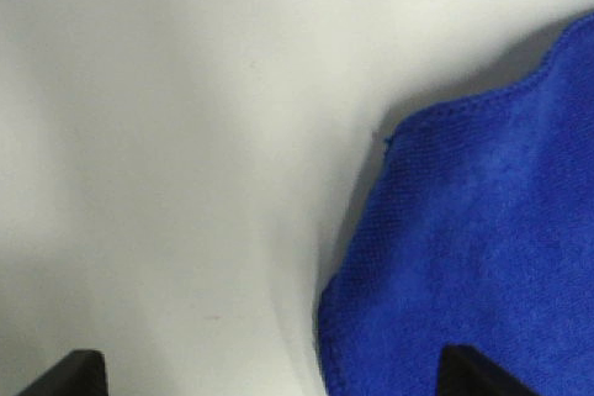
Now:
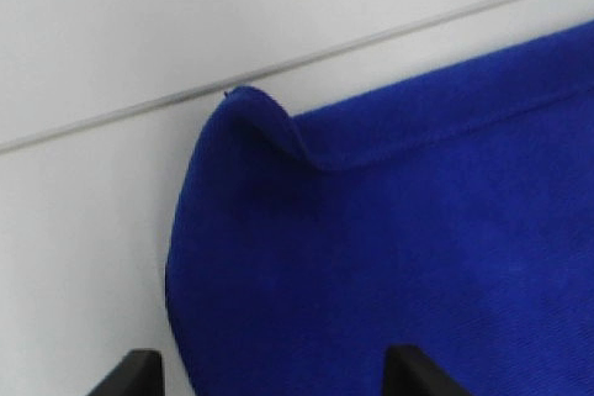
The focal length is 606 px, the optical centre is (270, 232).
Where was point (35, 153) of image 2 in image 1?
out of view
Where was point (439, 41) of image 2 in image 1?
out of view
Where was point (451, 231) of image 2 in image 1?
out of view
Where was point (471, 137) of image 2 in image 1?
out of view
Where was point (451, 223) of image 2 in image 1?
out of view
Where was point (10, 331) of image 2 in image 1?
out of view
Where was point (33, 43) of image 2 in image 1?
out of view
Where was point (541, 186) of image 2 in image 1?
out of view
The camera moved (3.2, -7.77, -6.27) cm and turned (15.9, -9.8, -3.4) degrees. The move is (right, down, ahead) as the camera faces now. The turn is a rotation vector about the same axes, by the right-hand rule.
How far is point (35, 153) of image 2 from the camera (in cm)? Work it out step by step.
Match in image 1: out of view, so can't triangulate
Estimated depth ≈ 23.5 cm
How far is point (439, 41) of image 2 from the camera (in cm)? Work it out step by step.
Match in image 1: out of view, so can't triangulate
Estimated depth ≈ 25.5 cm
